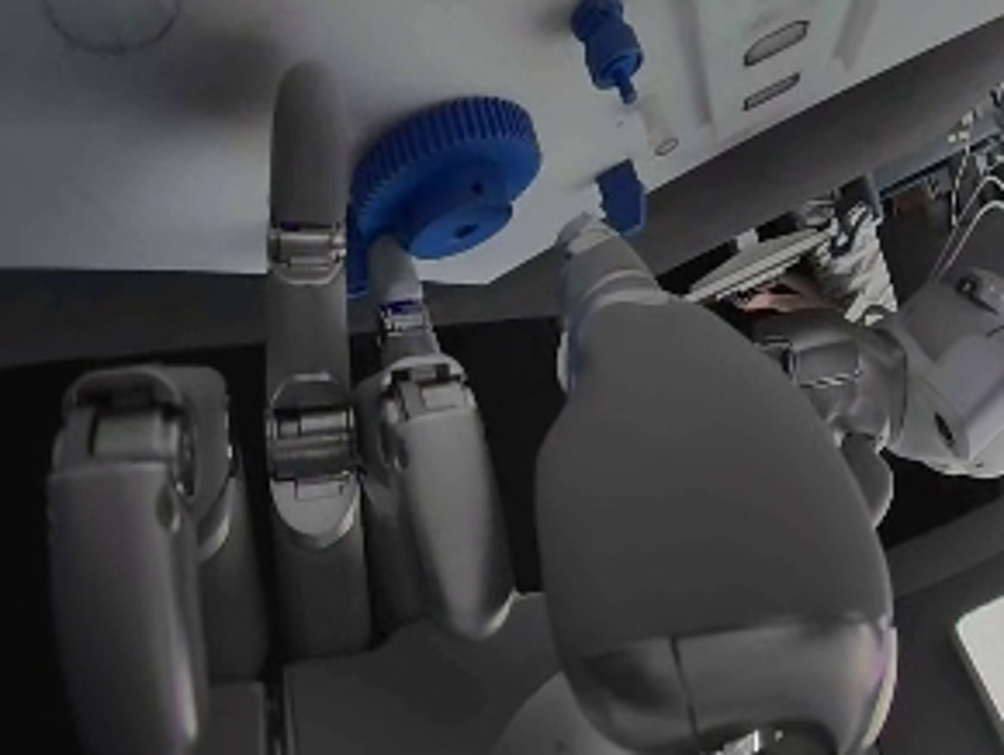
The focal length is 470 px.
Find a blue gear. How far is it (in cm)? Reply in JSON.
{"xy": [444, 178], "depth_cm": 13.0}
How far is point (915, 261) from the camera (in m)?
1.102
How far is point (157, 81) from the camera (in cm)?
7.0
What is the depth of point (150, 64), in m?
0.066
